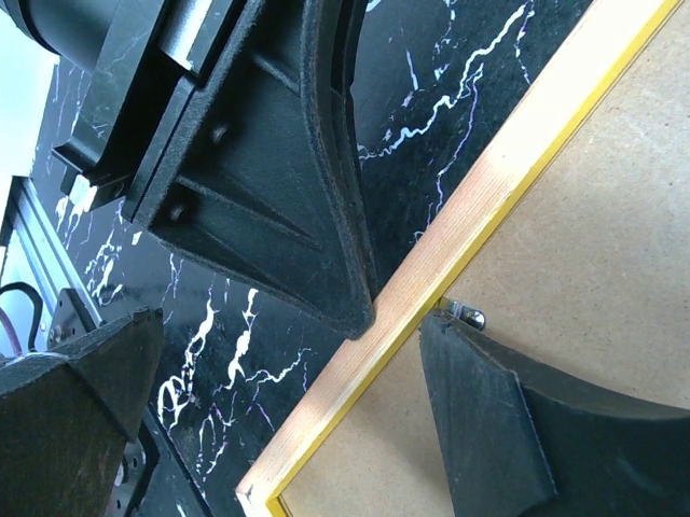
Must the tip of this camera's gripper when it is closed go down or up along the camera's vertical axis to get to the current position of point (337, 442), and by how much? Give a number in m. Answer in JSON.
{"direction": "down", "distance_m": 0.051}

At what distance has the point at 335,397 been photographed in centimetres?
16.9

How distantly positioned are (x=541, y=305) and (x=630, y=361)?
2.5cm

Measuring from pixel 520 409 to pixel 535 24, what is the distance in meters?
0.125

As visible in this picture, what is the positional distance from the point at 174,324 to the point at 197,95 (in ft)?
0.642

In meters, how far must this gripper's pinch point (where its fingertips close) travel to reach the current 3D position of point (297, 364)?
0.067

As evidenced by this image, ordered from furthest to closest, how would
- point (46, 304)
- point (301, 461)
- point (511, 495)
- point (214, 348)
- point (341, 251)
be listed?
point (46, 304)
point (214, 348)
point (301, 461)
point (341, 251)
point (511, 495)

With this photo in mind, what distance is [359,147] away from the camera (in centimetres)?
19.4

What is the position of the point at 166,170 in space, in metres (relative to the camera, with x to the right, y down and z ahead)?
(-0.048, -0.024, 0.123)

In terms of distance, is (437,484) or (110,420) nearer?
(110,420)

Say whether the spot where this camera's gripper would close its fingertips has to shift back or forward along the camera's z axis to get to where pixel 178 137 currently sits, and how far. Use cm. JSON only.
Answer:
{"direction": "back", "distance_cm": 2.9}

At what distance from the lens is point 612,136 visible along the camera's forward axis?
127 mm

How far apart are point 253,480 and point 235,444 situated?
43mm

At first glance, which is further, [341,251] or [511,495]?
[341,251]

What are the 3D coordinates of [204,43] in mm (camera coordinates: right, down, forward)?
(-33, -51, 109)

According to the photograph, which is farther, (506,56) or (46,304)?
(46,304)

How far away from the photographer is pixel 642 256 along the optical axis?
0.121 metres

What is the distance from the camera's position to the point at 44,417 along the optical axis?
3.10 inches

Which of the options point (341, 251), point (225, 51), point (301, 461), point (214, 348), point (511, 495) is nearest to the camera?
point (511, 495)

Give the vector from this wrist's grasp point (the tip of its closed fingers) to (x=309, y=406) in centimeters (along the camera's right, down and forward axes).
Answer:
(0.5, 3.7, 2.9)

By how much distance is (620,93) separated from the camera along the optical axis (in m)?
0.127

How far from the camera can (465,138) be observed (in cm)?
16.4

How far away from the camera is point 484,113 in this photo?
6.31 inches

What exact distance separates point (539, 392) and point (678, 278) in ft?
0.199

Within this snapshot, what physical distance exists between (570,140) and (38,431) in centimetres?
14.2

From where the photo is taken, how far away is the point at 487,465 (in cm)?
9.6

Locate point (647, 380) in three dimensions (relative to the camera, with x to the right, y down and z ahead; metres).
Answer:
(0.074, 0.030, 0.119)
